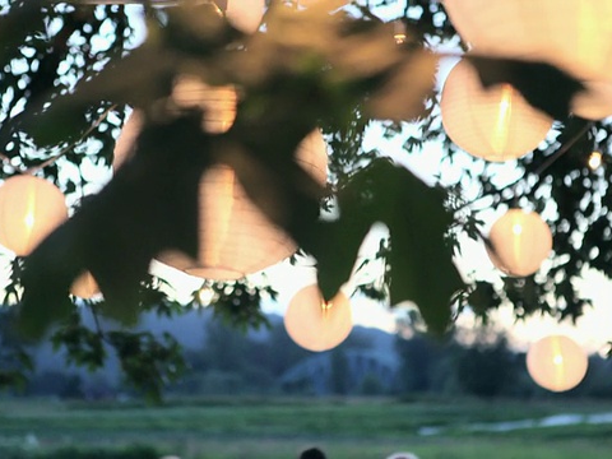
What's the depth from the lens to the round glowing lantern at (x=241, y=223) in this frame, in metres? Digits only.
2.758

